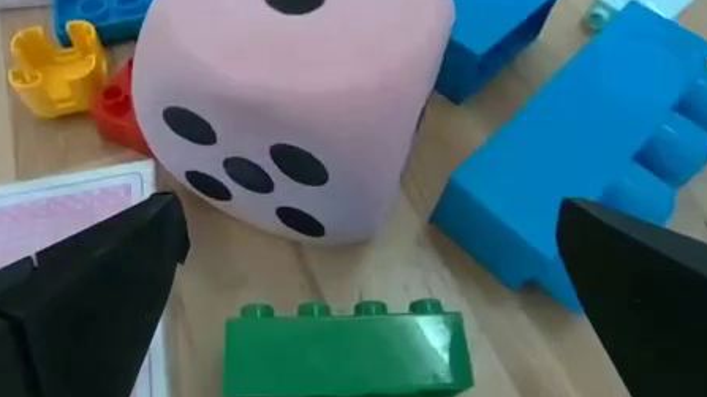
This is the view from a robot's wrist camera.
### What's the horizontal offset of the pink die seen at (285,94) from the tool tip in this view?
0.020 m left or so.

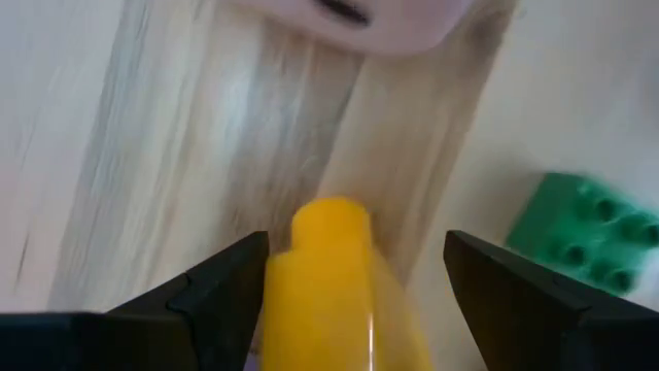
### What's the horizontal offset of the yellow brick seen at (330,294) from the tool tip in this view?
0.010 m left or so.

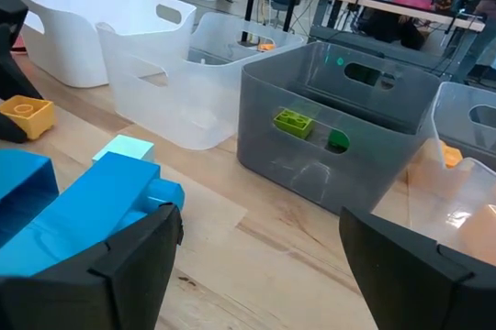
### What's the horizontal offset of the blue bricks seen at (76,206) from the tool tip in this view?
0.093 m left or so.

